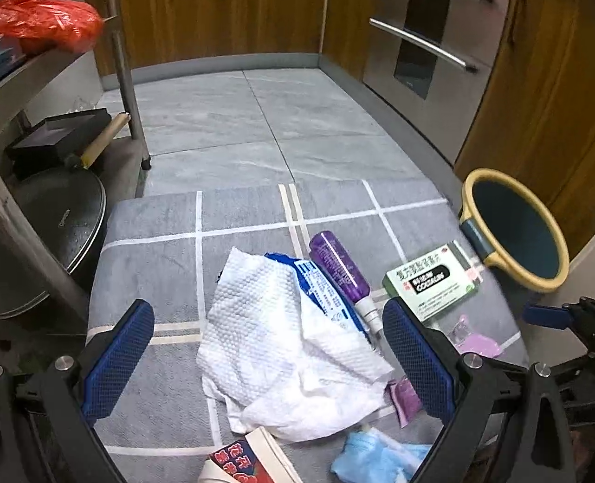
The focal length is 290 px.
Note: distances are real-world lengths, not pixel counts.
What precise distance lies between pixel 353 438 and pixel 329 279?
151 mm

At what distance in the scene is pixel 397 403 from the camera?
0.760 ft

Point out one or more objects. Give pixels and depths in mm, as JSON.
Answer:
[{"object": "purple bottle", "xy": [339, 268], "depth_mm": 298}, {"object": "black pan lid", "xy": [69, 200], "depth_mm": 342}, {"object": "crumpled white paper towel", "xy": [293, 346], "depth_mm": 228}, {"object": "blue-white wrapper", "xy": [315, 282], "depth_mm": 262}, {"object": "pink wrapper", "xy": [477, 342], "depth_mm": 211}, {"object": "grey checked cushion", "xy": [158, 254], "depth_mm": 308}]

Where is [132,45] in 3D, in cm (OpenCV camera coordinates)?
(-79.1, -96.9, 98.3)

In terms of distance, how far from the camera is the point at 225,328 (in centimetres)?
22.3

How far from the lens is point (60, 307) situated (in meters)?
0.260

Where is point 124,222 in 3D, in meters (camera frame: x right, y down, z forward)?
(-0.229, -0.022, 0.329)

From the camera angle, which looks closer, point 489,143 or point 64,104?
point 489,143

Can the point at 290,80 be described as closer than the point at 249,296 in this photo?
No

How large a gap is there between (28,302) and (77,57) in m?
0.351

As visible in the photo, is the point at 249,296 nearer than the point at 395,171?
Yes

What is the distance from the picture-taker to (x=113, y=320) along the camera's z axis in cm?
24.8

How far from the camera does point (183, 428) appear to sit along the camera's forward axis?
0.198 meters

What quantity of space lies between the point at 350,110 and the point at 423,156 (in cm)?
42.2

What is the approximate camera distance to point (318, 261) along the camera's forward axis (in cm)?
31.8

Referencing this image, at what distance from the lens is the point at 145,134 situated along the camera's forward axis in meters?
0.864

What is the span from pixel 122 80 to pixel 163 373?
0.664 metres

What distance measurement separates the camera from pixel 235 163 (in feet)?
2.606
